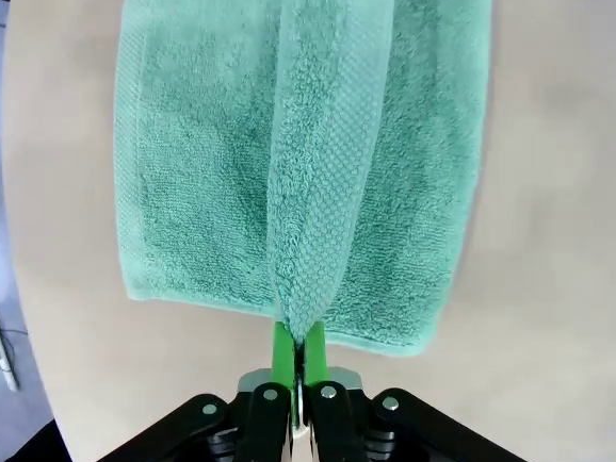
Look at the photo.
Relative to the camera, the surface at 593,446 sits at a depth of 0.253 m.
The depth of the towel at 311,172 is 0.134 m.
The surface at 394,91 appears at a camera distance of 0.169 m.
